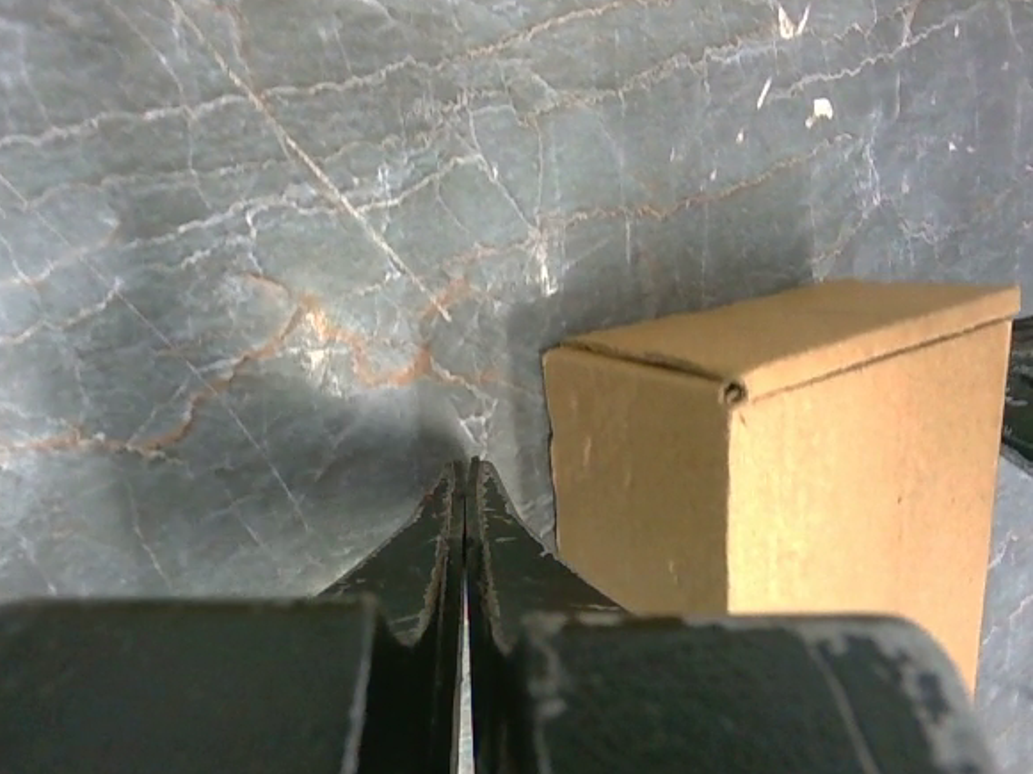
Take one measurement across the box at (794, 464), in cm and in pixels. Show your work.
True size ≈ 10.6 cm
Edges: (553, 437), (993, 488)
Size in the image = √((993 − 553)² + (488 − 437)²) = 443 px
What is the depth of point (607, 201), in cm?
15.8
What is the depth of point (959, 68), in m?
0.211
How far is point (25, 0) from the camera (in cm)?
10.2
